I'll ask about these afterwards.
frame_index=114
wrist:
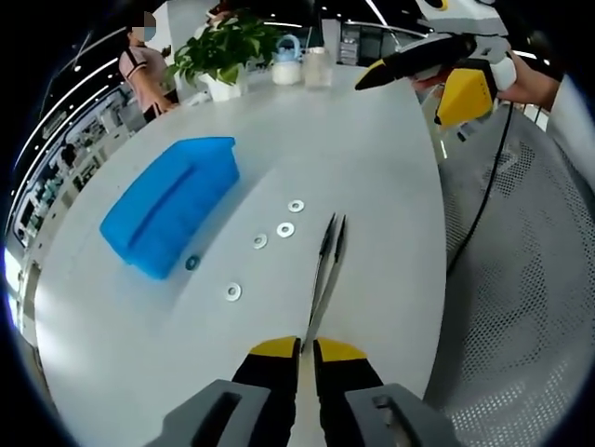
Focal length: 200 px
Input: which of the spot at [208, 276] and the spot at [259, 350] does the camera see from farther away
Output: The spot at [208, 276].
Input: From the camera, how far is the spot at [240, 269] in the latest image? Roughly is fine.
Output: Roughly 16 cm.
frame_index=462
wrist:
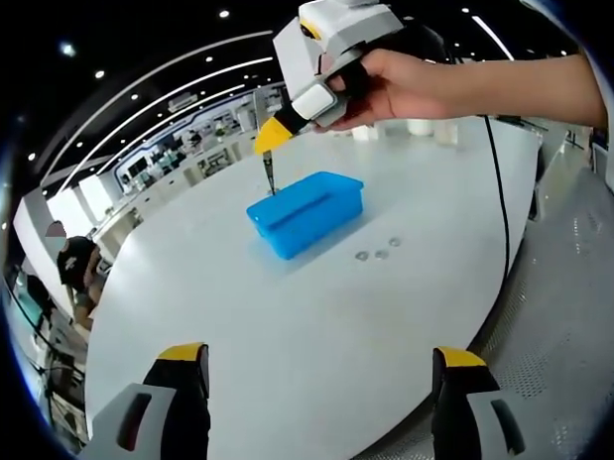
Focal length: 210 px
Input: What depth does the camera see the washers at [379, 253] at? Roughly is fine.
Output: Roughly 26 cm.
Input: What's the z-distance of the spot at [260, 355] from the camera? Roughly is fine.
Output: Roughly 19 cm.
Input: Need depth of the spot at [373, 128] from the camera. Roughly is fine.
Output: Roughly 67 cm.
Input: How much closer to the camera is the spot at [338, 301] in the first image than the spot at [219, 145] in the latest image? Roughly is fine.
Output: 232 cm.
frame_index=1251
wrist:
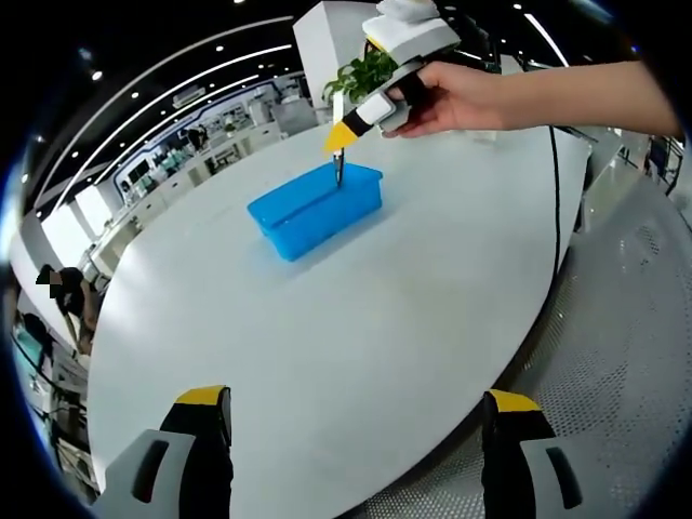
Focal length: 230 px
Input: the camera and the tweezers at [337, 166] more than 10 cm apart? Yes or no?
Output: Yes.
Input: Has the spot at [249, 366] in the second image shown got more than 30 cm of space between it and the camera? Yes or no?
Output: No.
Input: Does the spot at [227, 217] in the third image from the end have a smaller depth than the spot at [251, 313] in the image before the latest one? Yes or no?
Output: Yes.
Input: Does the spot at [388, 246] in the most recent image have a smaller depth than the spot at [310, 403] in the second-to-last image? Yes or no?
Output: No.
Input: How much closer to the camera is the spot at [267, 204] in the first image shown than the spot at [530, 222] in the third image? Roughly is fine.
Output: 5 cm.
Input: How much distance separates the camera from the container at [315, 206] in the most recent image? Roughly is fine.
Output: Roughly 25 cm.
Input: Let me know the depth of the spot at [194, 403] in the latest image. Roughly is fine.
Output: Roughly 7 cm.
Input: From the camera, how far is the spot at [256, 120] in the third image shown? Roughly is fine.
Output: Roughly 225 cm.
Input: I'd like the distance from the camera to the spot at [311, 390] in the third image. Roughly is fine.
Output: Roughly 17 cm.
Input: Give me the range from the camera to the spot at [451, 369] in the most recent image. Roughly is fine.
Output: Roughly 16 cm.
